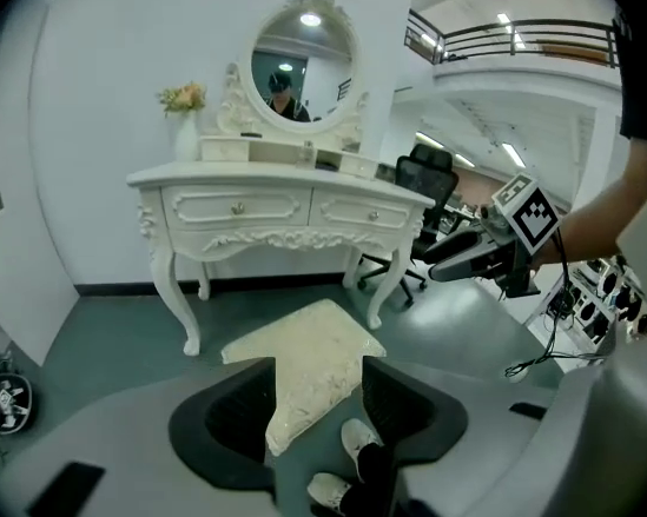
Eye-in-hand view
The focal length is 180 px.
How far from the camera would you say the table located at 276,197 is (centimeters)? 46.6 cm
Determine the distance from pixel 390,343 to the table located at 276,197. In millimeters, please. 974 mm
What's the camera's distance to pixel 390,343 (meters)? 0.948 m
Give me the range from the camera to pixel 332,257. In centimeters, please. 121.4 cm
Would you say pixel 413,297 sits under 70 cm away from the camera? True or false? false
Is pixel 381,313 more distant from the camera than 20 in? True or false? true
